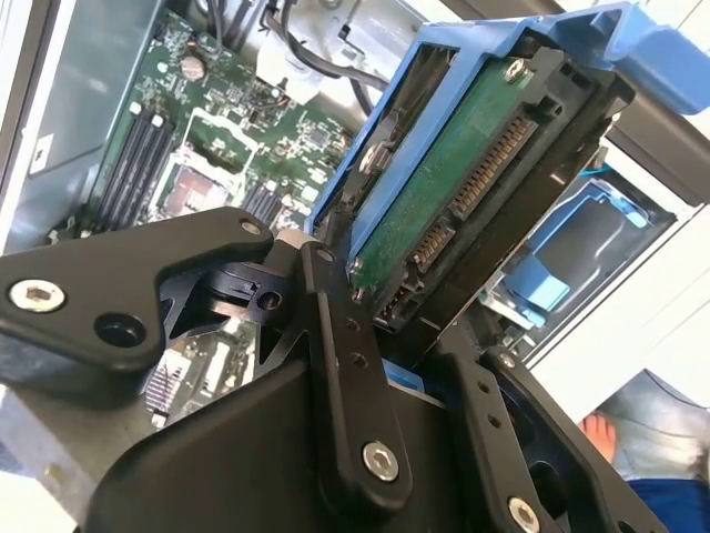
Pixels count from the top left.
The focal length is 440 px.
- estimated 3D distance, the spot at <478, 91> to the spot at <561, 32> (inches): 0.9
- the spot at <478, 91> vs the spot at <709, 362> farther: spot at <709, 362>
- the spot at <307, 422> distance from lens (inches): 2.9
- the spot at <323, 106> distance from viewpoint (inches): 16.7
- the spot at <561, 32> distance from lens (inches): 3.7
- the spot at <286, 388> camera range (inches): 3.1
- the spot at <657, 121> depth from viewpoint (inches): 10.9
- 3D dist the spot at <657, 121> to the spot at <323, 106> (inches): 10.8
